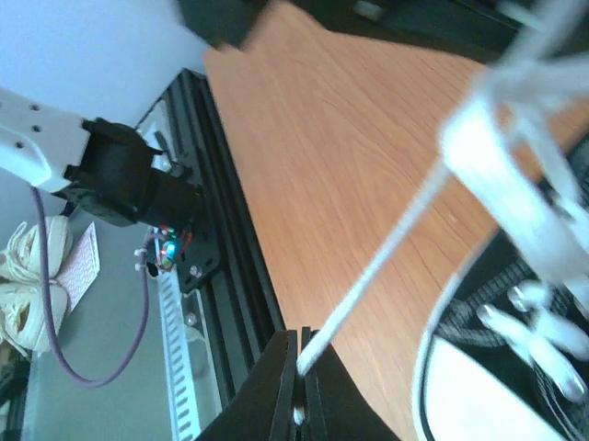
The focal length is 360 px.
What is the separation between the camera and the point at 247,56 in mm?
478

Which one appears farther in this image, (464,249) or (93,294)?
(93,294)

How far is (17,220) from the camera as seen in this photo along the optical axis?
0.683m

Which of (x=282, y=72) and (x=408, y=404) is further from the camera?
(x=282, y=72)

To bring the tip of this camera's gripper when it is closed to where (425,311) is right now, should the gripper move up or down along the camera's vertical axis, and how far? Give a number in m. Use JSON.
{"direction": "down", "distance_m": 0.026}

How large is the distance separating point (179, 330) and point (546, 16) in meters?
0.391

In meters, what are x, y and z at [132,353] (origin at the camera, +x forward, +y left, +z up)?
(0.419, 0.191, -0.156)

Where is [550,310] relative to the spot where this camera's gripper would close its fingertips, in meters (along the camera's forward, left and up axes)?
(0.060, -0.111, -0.006)

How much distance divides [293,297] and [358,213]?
0.088 meters

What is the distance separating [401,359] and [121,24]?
1.946 feet

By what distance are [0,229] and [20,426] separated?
0.357 m

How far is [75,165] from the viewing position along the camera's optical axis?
308 mm

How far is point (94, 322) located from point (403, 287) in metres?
0.468

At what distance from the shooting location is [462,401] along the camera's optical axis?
6.74 inches

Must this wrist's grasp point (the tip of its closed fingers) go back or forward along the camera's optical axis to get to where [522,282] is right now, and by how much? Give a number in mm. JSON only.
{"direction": "forward", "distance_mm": 76}

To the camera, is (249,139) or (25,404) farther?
(25,404)

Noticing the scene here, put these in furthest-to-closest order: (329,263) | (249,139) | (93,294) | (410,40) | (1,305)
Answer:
(1,305) → (93,294) → (249,139) → (329,263) → (410,40)

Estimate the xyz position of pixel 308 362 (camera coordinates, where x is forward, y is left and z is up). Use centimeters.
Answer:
(7.5, -0.3, -3.0)

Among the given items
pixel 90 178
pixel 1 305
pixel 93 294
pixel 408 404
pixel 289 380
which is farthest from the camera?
pixel 1 305

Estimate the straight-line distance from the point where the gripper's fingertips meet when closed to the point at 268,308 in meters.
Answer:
0.231

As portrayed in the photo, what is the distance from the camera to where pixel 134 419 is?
390 millimetres

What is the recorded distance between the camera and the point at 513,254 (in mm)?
183

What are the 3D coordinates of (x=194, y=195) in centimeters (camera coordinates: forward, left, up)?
(41.5, 11.5, 2.8)

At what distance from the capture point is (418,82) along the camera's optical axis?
0.957 ft

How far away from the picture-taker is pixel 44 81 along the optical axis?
0.564 m

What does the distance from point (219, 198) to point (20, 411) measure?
0.517 meters

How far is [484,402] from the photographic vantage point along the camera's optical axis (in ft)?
0.540
